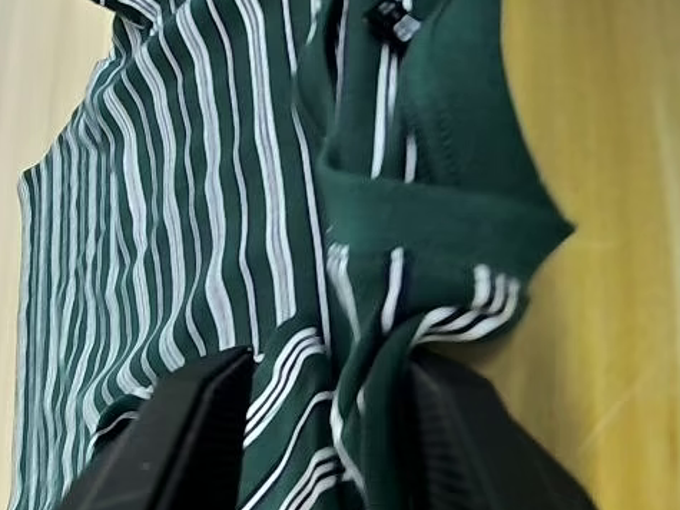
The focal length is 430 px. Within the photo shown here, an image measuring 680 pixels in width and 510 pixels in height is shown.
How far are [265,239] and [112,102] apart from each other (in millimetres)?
168

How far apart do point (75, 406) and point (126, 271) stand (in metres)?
0.10

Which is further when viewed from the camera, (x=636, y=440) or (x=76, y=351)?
(x=76, y=351)

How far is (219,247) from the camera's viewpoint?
176 mm

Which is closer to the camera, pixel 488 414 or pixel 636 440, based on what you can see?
pixel 488 414

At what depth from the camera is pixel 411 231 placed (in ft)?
0.30

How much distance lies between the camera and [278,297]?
0.15 meters

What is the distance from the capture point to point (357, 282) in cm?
9.0

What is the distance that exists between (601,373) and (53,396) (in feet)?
1.06

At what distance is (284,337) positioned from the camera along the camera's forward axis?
0.14 meters

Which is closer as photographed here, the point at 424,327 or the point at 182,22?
the point at 424,327

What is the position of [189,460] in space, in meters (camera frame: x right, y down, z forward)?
(-0.021, 0.029, 0.057)

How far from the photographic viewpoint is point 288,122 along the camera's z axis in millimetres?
162

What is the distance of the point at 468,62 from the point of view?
4.20 inches

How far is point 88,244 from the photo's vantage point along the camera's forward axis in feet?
0.90

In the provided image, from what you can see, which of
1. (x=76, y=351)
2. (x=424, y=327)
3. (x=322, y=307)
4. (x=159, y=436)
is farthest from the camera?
(x=76, y=351)

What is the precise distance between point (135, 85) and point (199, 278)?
12.5 cm

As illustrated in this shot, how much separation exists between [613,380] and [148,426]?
0.10 m

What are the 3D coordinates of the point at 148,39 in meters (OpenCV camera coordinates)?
(-0.102, -0.113, 0.242)

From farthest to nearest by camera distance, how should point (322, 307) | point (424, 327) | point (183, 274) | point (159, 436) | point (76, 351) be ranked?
point (76, 351) → point (183, 274) → point (322, 307) → point (424, 327) → point (159, 436)

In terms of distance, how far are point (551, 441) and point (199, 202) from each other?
0.524 ft

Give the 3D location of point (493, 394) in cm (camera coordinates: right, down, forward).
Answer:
(2.5, 2.3, 7.1)

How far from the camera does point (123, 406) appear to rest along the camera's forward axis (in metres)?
0.20
